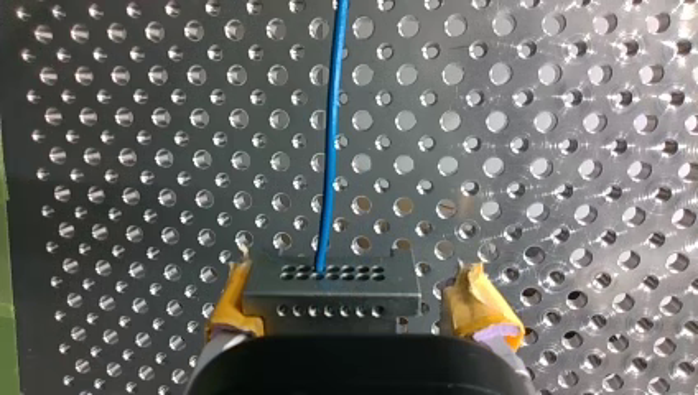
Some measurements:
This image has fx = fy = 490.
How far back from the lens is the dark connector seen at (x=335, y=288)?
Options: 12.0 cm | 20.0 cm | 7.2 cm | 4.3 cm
12.0 cm
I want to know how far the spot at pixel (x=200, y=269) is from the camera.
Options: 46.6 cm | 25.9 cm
25.9 cm
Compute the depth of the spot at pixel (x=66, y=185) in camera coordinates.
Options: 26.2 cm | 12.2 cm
26.2 cm
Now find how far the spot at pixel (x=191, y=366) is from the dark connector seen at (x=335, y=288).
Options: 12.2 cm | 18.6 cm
18.6 cm
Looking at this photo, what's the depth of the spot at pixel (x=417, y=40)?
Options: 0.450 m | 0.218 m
0.218 m
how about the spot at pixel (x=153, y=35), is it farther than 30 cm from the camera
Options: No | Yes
No
